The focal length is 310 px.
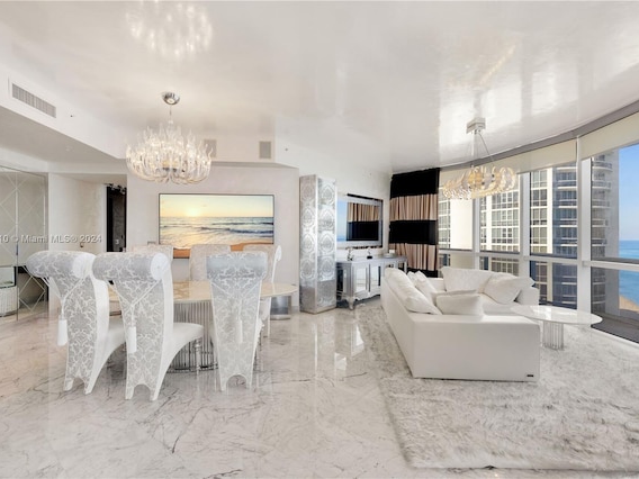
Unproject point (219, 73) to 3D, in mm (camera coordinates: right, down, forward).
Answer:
(-868, -1447, 2705)

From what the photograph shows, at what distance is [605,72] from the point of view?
2739 millimetres

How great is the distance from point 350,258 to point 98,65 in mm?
4136

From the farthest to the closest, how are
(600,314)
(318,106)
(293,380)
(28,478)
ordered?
1. (600,314)
2. (318,106)
3. (293,380)
4. (28,478)

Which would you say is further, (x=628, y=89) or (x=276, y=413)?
(x=628, y=89)

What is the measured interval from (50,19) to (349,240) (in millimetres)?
4872

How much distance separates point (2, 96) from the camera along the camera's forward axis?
104 inches

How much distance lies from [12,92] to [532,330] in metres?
4.85

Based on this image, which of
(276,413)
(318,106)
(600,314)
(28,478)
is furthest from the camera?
(600,314)

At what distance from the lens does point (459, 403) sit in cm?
226

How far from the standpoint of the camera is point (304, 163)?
5022mm

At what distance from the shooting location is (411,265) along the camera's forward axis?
21.2ft

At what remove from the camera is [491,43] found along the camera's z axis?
231 centimetres

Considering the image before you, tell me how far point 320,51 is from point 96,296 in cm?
252

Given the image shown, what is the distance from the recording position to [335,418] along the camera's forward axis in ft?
6.83

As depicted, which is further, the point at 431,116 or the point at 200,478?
the point at 431,116

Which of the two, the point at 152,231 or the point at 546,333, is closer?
the point at 546,333

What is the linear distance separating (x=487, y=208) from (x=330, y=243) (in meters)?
3.01

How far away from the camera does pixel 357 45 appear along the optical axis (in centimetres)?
232

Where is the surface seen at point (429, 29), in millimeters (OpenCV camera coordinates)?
(758, -1449, 2152)

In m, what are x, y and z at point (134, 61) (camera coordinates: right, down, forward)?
(-1.50, -1.44, 2.50)

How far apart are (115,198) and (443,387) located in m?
6.83

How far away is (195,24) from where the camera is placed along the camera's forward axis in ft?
6.82
